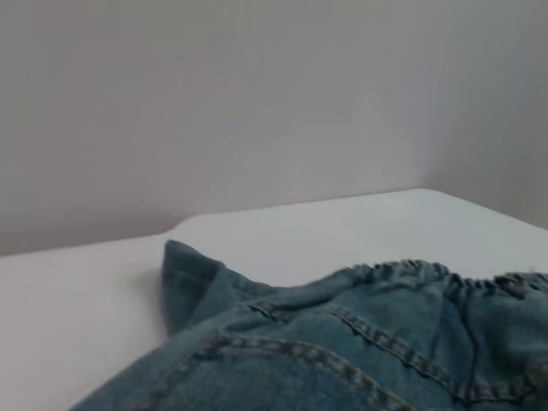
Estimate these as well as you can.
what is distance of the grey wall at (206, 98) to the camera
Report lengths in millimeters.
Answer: Roughly 467 millimetres.
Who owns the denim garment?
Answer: I can't tell from the photo who owns it.
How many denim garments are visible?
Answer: One
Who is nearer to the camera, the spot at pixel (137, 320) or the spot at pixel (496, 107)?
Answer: The spot at pixel (137, 320).
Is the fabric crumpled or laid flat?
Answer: Crumpled
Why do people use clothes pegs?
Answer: They keep laundry from falling or blowing off the line while it dries.
